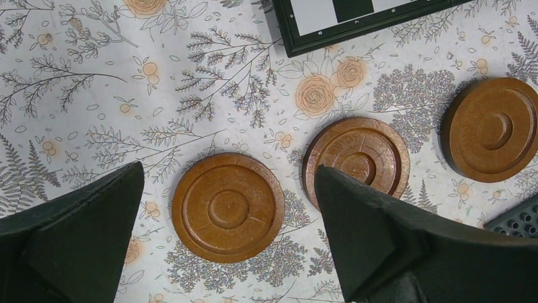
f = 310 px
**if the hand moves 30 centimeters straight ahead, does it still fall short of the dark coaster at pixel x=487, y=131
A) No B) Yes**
A)

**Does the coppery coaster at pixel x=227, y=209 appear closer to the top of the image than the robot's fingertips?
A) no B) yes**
A)

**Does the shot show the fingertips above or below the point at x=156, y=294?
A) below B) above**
B)

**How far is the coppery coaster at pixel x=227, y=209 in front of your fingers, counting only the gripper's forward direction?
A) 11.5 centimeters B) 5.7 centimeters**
B)

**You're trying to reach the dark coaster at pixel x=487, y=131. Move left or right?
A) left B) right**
B)

